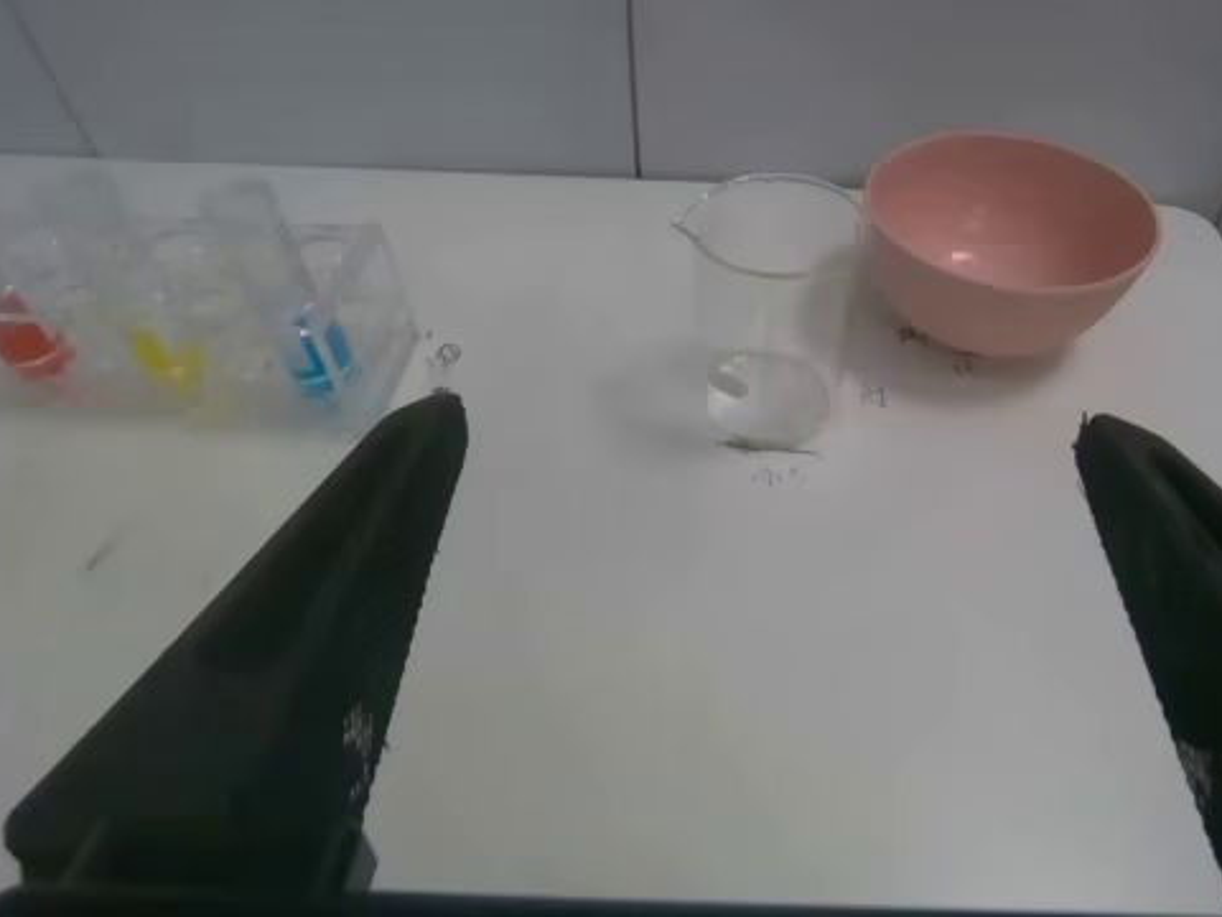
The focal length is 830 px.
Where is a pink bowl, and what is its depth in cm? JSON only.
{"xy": [1017, 230], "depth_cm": 48.2}
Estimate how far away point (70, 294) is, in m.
0.41
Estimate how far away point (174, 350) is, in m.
0.40
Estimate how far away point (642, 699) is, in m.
0.33
